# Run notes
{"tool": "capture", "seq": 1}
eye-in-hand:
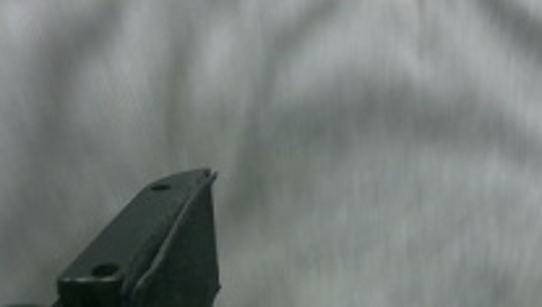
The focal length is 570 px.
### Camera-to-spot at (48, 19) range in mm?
~193 millimetres.

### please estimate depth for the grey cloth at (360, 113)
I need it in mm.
~167 millimetres.

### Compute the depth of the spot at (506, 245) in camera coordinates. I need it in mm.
~139 millimetres.

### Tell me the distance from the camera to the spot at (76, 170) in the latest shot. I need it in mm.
~158 millimetres.

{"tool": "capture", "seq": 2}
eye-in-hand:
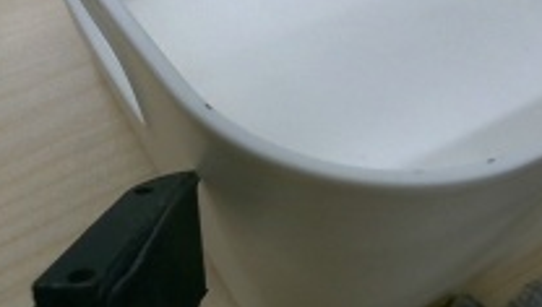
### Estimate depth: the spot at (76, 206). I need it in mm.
~184 millimetres.

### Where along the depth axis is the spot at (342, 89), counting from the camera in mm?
~210 millimetres.

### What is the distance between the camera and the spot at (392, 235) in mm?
~77 millimetres.

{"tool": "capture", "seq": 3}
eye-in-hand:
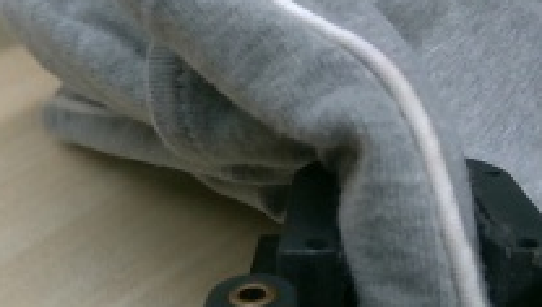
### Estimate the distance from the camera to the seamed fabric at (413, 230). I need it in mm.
~75 millimetres.

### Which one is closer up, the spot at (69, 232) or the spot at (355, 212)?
The spot at (355, 212).

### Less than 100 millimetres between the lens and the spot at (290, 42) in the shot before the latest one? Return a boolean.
False

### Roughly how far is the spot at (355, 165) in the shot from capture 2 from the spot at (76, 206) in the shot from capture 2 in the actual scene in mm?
~89 millimetres.

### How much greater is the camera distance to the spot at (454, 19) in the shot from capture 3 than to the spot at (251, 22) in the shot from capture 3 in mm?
~93 millimetres.

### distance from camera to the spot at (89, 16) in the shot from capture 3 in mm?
~127 millimetres.

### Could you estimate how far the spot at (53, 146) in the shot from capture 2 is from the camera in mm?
~198 millimetres.

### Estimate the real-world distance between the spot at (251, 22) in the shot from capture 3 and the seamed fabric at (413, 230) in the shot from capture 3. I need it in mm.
~39 millimetres.

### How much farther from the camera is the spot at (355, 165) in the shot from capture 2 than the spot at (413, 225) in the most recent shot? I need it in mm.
117 millimetres.

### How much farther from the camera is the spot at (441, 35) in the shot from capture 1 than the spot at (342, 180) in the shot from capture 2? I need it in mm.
119 millimetres.

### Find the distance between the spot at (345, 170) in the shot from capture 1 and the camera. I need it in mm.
~155 millimetres.

